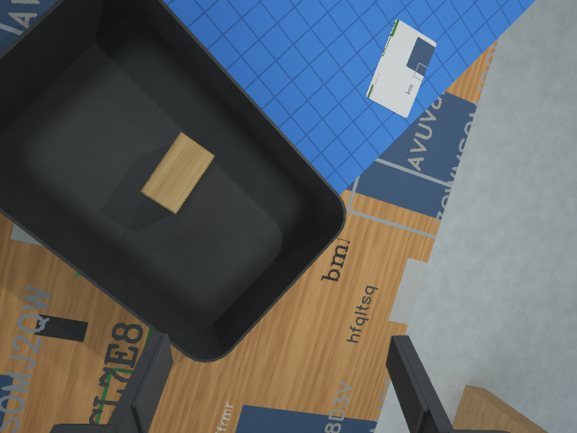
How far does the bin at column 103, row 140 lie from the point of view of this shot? 29.1 centimetres from the camera.
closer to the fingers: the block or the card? The block is the closer one.
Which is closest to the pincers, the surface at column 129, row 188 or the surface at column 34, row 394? The surface at column 129, row 188 is the nearer one.
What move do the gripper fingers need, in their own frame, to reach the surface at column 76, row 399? 19.3 centimetres left, 20.3 centimetres down and 12.8 centimetres forward from the fingertips.
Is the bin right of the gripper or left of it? Confirmed: left.
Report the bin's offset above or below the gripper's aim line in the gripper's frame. Estimate: 2.7 centimetres up.
